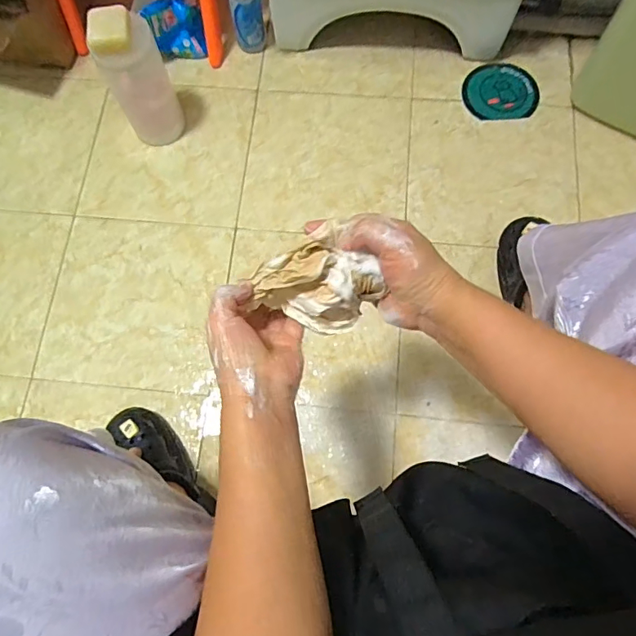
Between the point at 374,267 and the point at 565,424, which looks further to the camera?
the point at 374,267

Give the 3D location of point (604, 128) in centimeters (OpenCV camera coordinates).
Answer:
(55.2, -36.5, 91.5)

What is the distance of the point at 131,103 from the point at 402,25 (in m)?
0.563

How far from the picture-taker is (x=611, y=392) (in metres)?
0.293

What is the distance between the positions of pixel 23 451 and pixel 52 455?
18 mm

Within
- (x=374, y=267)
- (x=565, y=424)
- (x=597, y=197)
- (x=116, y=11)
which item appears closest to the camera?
(x=565, y=424)

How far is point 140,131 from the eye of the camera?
885 mm

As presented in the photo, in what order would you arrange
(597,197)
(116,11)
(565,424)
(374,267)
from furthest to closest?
1. (597,197)
2. (116,11)
3. (374,267)
4. (565,424)

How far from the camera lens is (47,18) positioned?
2.825ft

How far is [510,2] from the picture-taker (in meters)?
0.821

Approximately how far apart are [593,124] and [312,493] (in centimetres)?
86.6

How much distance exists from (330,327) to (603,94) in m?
0.805

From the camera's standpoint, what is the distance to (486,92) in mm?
938

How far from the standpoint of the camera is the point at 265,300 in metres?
0.409

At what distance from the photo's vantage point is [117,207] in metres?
0.882

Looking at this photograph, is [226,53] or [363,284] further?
[226,53]

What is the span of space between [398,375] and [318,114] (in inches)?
21.12

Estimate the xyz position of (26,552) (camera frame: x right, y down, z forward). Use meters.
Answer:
(-0.157, 0.126, 0.250)

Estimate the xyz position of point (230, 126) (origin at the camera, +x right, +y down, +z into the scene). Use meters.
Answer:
(-0.172, -0.377, 0.918)

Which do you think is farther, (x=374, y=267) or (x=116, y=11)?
(x=116, y=11)

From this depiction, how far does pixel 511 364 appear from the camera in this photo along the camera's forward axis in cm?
33.0

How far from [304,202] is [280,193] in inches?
1.93

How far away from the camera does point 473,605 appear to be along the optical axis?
0.295m
